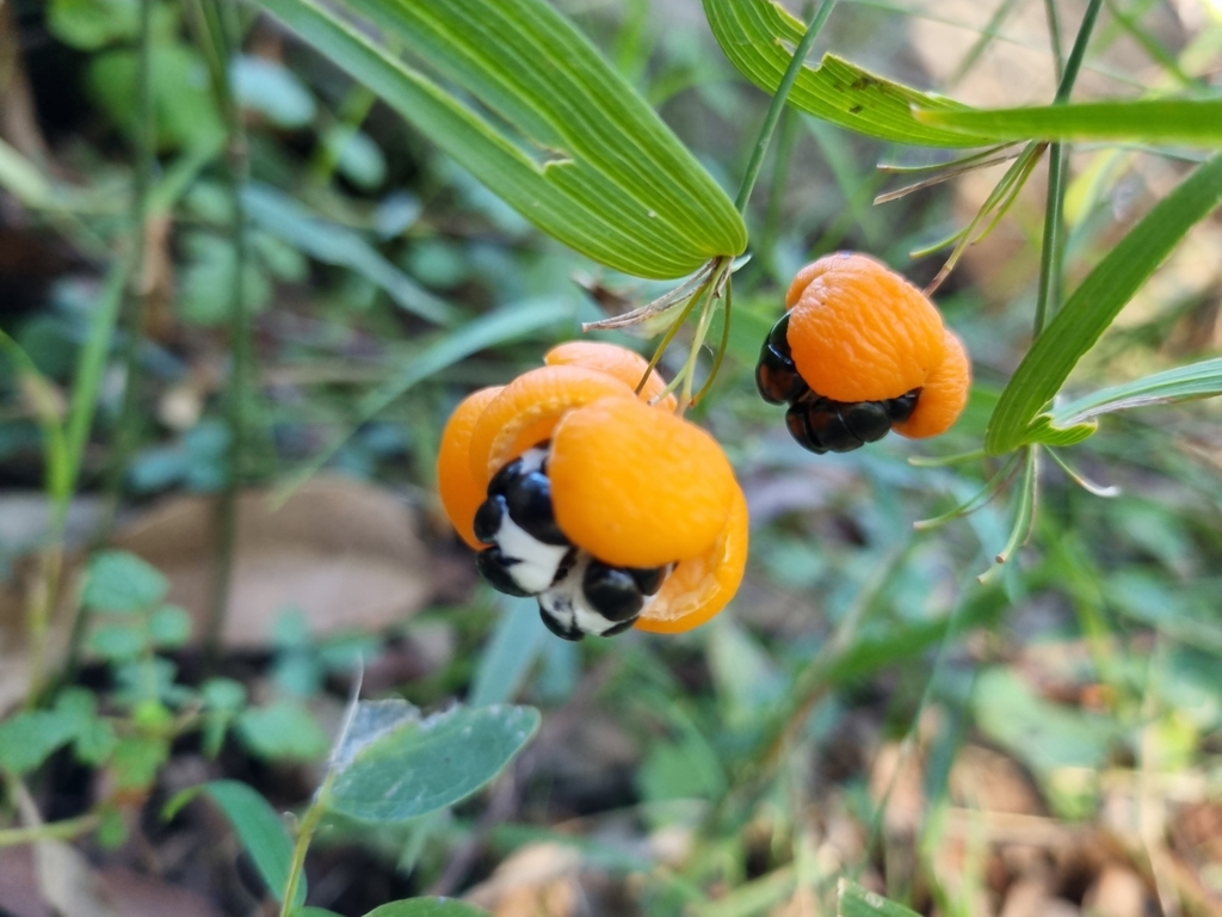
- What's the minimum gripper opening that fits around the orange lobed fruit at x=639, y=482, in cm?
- 1.3 cm.
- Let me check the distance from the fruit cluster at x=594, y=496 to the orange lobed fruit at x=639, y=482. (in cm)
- 0.3 cm.
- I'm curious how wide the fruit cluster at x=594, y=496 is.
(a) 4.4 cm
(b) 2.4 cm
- (b) 2.4 cm
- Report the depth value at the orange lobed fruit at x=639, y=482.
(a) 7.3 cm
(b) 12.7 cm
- (a) 7.3 cm
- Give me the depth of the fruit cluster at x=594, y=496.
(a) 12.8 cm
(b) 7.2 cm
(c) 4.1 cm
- (b) 7.2 cm
